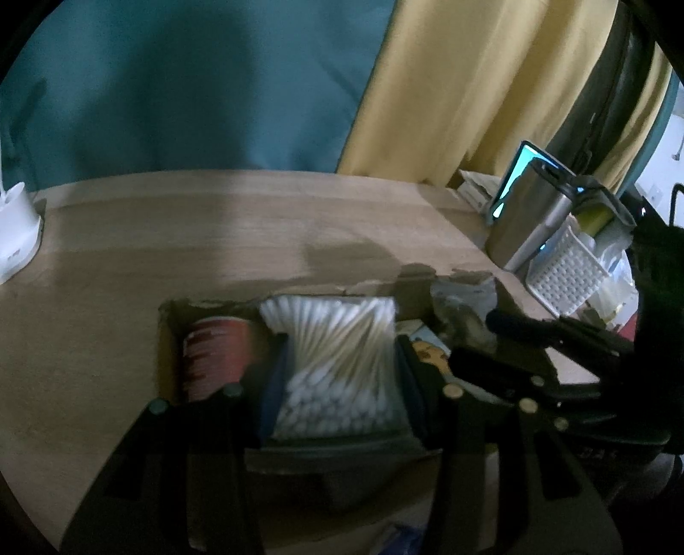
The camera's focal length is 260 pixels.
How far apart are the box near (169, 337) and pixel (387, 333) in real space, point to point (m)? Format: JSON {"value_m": 0.114}
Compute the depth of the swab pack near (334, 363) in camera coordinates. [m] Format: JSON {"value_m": 0.109}
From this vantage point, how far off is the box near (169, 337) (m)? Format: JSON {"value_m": 0.116}
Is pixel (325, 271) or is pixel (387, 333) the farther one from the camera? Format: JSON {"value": "pixel (325, 271)"}
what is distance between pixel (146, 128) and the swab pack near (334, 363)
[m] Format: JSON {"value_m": 0.368}
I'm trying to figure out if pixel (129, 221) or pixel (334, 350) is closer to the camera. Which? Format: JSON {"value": "pixel (334, 350)"}
